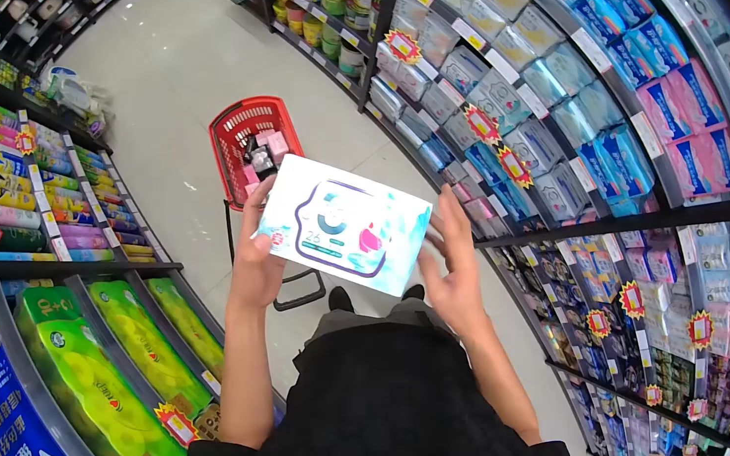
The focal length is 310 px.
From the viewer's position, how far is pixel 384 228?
294 mm

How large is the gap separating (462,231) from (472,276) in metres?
0.05

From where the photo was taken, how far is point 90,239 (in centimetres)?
75.9

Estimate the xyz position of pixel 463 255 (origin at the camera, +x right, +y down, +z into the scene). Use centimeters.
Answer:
(10.5, 2.7, 31.1)

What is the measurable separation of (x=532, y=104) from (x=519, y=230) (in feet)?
1.90

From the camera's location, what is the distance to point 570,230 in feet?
2.69

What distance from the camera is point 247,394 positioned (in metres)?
0.32

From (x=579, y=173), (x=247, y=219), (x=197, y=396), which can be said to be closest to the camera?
(x=247, y=219)

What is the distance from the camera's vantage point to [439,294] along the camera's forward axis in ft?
1.04

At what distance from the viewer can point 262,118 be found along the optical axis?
1.24 m

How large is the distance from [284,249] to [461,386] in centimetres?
27.8

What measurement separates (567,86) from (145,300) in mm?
1457

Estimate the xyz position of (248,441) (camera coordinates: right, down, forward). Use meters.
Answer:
(-0.141, 0.263, 0.290)

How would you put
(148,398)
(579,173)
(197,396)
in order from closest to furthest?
(148,398) → (579,173) → (197,396)

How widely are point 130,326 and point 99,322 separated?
0.16 m

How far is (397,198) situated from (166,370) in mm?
890

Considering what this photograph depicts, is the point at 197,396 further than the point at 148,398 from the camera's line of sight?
Yes

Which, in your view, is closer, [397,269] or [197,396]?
[397,269]

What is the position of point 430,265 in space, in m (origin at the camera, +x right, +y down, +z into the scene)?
(0.073, 0.040, 0.333)

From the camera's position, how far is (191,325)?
41.05 inches

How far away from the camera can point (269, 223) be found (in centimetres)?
28.7

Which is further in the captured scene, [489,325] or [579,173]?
[579,173]

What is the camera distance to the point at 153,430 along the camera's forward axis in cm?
46.7
